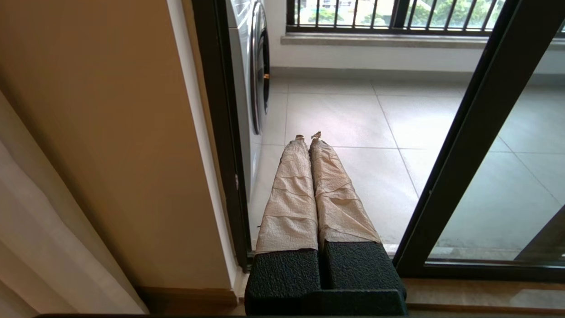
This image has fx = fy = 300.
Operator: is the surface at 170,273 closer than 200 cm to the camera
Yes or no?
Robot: Yes
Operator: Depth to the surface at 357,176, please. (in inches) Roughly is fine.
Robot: 56 in
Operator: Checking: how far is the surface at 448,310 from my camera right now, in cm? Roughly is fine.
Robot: 94 cm
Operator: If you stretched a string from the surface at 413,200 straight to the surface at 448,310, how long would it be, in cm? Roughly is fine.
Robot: 49 cm
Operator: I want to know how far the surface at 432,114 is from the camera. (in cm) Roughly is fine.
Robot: 183 cm
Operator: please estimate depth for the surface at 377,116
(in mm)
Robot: 1806 mm
